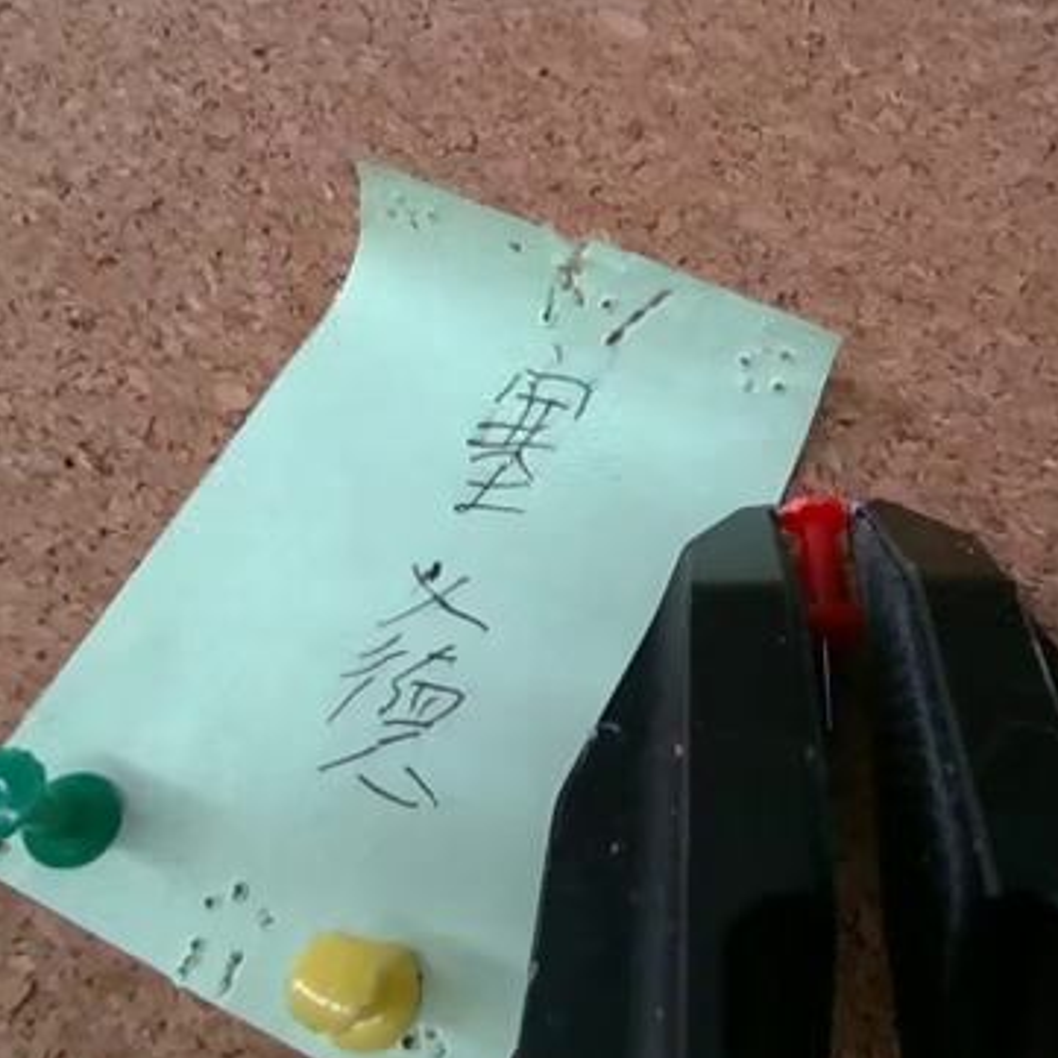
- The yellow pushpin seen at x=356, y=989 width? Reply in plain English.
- To fit around the yellow pushpin seen at x=356, y=989, the fingers should spread 1.0 centimetres.
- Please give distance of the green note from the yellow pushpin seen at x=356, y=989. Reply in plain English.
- The real-world distance between the green note and the yellow pushpin seen at x=356, y=989 is approximately 2.3 centimetres.
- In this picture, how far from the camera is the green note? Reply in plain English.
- From where the picture was taken, the green note is about 9.9 centimetres away.
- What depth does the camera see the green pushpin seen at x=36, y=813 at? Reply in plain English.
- As far as I can tell, the green pushpin seen at x=36, y=813 is 8.6 centimetres from the camera.
